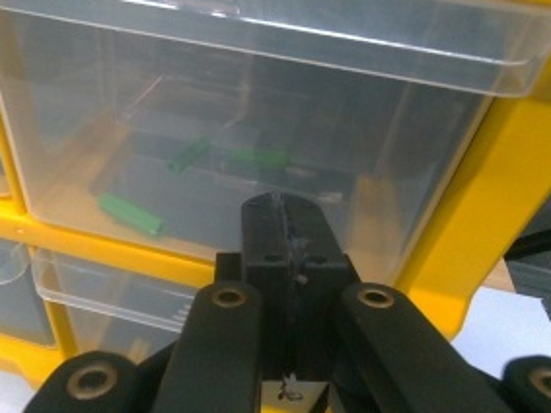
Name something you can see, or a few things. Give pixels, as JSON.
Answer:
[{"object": "clear drawer", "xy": [213, 121]}]

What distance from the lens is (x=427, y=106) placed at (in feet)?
0.311

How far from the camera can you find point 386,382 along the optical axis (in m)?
0.058

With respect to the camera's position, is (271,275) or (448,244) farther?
(448,244)

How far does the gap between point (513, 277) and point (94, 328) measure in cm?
131.2

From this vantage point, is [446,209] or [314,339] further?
[446,209]

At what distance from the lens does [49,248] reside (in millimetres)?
134

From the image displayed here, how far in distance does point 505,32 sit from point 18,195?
0.133 meters

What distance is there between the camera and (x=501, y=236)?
10.4cm

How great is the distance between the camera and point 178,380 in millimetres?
53

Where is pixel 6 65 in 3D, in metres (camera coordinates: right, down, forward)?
(-0.067, -0.035, 0.099)

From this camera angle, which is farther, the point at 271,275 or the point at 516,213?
the point at 516,213

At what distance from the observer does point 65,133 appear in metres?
0.111

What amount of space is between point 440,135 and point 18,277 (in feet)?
0.501

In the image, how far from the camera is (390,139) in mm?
101

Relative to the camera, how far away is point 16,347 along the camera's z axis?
19.1 centimetres

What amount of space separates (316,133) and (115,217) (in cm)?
6.6

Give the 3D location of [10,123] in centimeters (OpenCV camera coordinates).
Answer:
(-7.2, -2.3, 10.9)
